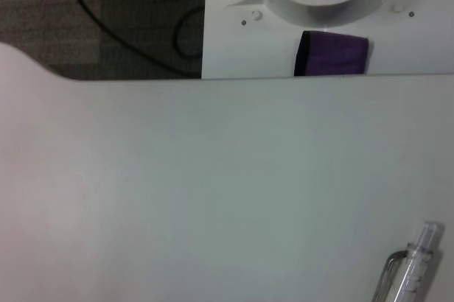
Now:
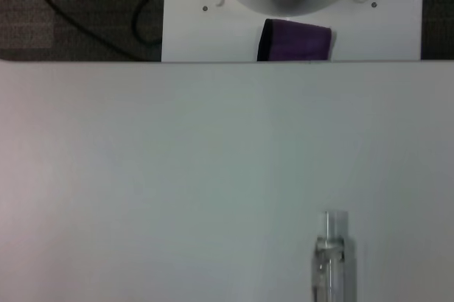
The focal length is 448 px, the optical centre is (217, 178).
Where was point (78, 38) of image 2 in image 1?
[122, 53]
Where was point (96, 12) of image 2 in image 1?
[139, 29]
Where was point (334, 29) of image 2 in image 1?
[372, 39]
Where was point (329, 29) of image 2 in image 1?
[366, 39]
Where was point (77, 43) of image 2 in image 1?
[121, 58]
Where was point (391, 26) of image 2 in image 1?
[430, 35]
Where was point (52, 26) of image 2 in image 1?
[98, 43]
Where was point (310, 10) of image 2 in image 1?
[347, 21]
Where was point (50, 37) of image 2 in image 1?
[96, 53]
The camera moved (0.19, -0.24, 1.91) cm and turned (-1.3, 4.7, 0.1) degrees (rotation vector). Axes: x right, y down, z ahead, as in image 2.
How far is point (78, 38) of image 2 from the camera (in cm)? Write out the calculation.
In image 1: (122, 53)
Lens distortion: small
Corrected for the turn = (122, 53) rotated by (1.3, -4.7, -0.1) degrees = (82, 39)
Shift in x = 82 - 78 = 4 px, too small to triangulate
Depth by eye ≈ 102.1 cm
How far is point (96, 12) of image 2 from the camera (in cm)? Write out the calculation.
In image 1: (139, 29)
Lens distortion: small
Corrected for the turn = (139, 29) rotated by (1.3, -4.7, -0.1) degrees = (99, 15)
Shift in x = 99 - 96 = 3 px, too small to triangulate
Depth by eye ≈ 100.8 cm
